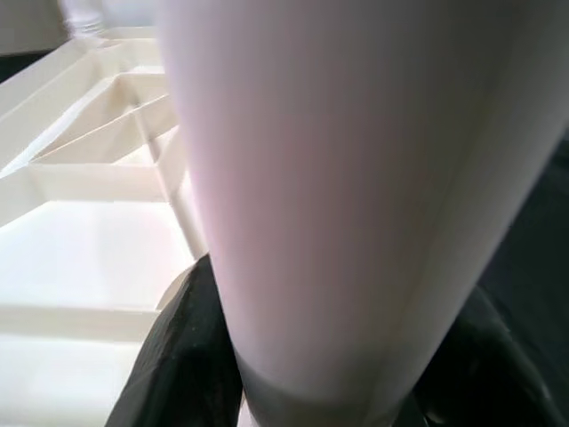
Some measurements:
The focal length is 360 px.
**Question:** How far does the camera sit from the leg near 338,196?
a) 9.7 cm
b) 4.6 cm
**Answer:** b)

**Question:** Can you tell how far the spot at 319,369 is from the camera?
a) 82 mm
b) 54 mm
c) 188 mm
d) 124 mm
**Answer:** b)

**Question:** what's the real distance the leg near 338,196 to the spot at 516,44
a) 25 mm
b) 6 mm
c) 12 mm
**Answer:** a)

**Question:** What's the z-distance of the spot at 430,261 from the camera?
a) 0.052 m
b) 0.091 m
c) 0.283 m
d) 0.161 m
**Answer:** a)

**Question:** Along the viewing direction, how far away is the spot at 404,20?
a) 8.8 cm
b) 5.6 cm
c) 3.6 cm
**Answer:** c)

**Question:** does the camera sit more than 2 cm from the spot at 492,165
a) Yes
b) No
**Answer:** a)

